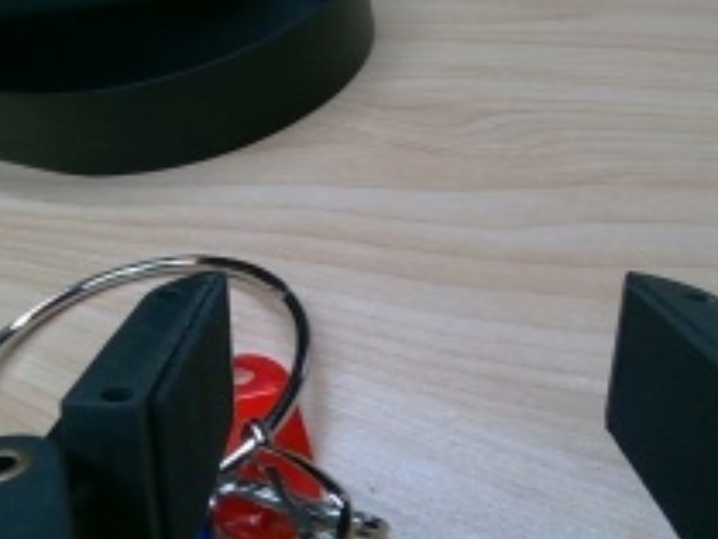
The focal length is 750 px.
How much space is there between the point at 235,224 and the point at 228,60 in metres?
0.050

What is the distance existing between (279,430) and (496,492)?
4.5 centimetres

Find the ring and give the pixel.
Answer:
[39,320]

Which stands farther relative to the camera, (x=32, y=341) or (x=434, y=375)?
(x=32, y=341)

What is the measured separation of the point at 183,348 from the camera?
84mm

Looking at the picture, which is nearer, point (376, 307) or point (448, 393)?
point (448, 393)

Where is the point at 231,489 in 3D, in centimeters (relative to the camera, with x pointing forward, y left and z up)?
(13.6, 2.3, -4.0)

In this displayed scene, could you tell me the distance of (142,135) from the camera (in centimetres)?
23.1

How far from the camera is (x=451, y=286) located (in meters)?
0.183

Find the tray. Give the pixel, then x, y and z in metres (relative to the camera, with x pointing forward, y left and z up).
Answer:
[63,36], at (0.330, 0.129, 0.102)

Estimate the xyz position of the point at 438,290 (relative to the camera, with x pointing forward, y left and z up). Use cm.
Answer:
(18.3, -1.9, -0.5)

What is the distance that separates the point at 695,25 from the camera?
25.7 centimetres

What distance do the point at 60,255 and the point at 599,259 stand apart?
149mm

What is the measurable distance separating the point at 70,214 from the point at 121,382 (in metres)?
0.171

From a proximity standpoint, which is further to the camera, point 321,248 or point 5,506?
point 321,248

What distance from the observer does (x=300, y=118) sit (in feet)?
0.820

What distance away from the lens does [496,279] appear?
7.21 inches

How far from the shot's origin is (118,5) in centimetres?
34.4

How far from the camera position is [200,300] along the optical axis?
0.096 metres
